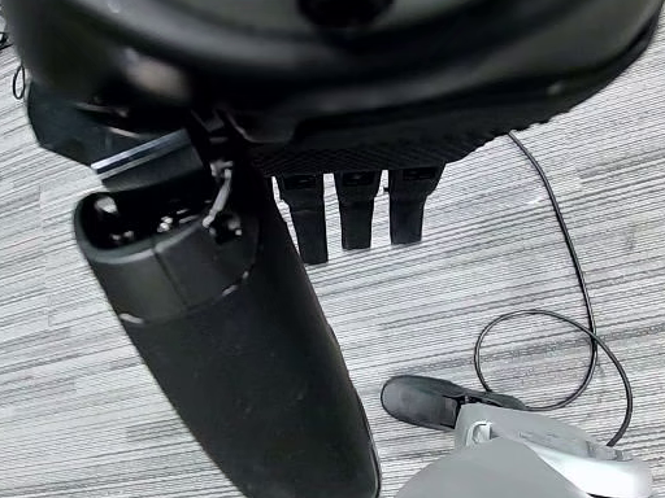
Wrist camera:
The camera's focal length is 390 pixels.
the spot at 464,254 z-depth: 61.7 cm
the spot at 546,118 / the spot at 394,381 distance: 58.3 cm
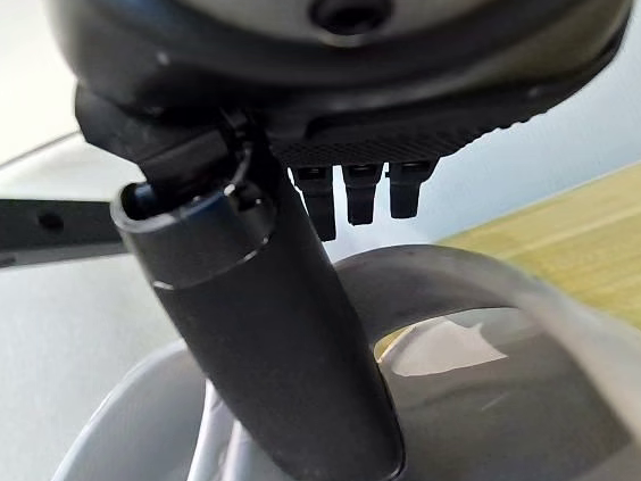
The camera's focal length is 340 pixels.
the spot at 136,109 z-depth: 5.4 cm
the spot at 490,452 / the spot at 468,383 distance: 3.1 cm
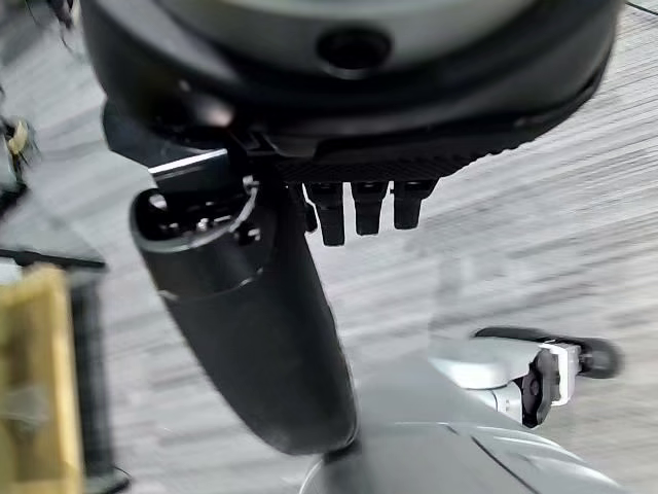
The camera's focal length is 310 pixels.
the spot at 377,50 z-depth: 4.3 cm
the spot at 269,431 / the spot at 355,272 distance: 53.4 cm
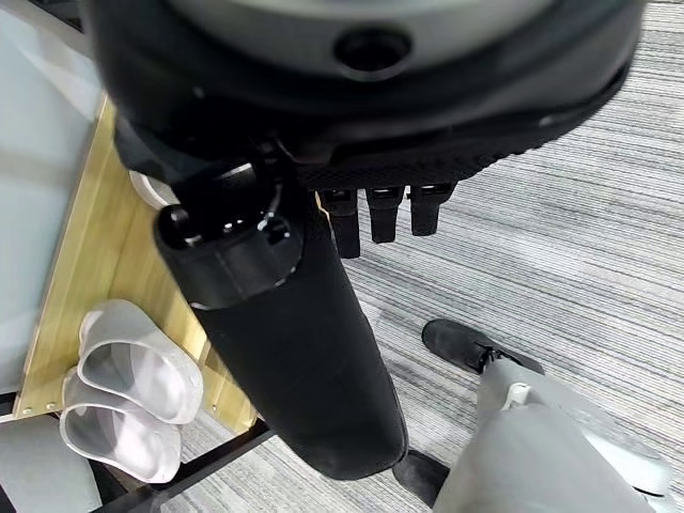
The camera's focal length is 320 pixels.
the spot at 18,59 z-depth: 37.0 cm
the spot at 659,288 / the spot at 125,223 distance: 80.8 cm
